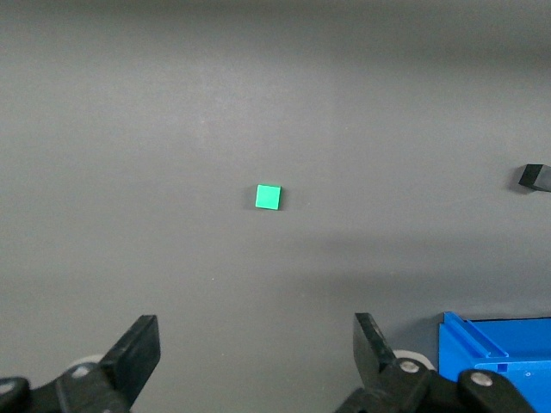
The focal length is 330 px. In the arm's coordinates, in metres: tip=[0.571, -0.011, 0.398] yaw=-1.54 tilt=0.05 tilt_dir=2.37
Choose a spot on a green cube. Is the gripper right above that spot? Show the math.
Green cube: at (269, 197)
Where the gripper would land: (280, 218)
Error right in the image: about -0.017 m
Error up in the image: about 0.038 m
Image right, in the arm's axes = (cos(yaw), sin(yaw)) = (cos(-1.54), sin(-1.54)) = (0.031, -1.000)
Image up, in the arm's axes = (-sin(yaw), cos(yaw)) = (1.000, 0.031)
Move = error right * image right + error up * image up = -0.017 * (0.031, -1.000) + 0.038 * (1.000, 0.031) = (0.037, 0.018) m
Target = tip + move = (0.571, -0.011) + (0.037, 0.018) = (0.608, 0.007) m
Length of the move = sqrt(0.037^2 + 0.018^2) = 0.041 m
Lined up (within 0.02 m)? 0.041 >= 0.02, so no
